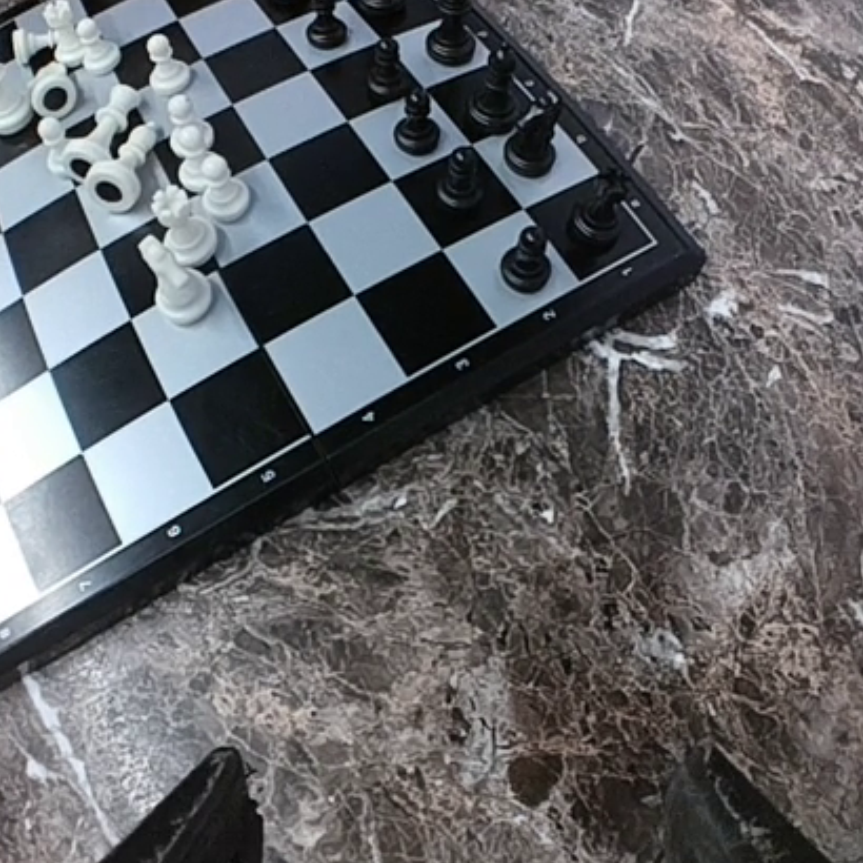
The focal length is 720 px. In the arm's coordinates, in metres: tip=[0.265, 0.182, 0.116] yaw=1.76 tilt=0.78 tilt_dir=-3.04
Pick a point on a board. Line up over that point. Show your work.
Board: pixel (74, 451)
Spot straight below the gripper: (432, 724)
Offset right in the picture ≈ -0.109 m
Offset up in the picture ≈ 0.075 m
Picture right, in the arm's axes = (cos(yaw), sin(yaw)) = (cos(1.76), sin(1.76)) = (-0.188, 0.982)
Picture up, in the arm's axes = (-sin(yaw), cos(yaw)) = (-0.982, -0.188)
Move = offset right × picture right + offset up × picture up = -0.109 × (-0.188, 0.982) + 0.075 × (-0.982, -0.188) = (-0.053, -0.121) m
Target = tip + move = (0.265, 0.182) + (-0.053, -0.121) = (0.212, 0.061) m
Distance to move = √((-0.053)² + (-0.121)²) = 0.132 m
Lined up before the move (within 0.02 m)? 0.132 ≥ 0.02, so no
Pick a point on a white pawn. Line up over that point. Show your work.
White pawn: pixel (224, 194)
Spot straight below the gripper: (432, 724)
Offset right in the picture ≈ -0.069 m
Offset up in the picture ≈ 0.159 m
Picture right, in the arm's axes = (cos(yaw), sin(yaw)) = (cos(1.76), sin(1.76)) = (-0.188, 0.982)
Picture up, in the arm's axes = (-sin(yaw), cos(yaw)) = (-0.982, -0.188)
Move = offset right × picture right + offset up × picture up = -0.069 × (-0.188, 0.982) + 0.159 × (-0.982, -0.188) = (-0.143, -0.098) m
Target = tip + move = (0.265, 0.182) + (-0.143, -0.098) = (0.122, 0.084) m
Distance to move = √((-0.143)² + (-0.098)²) = 0.173 m
Lined up before the move (within 0.02 m)? 0.173 ≥ 0.02, so no
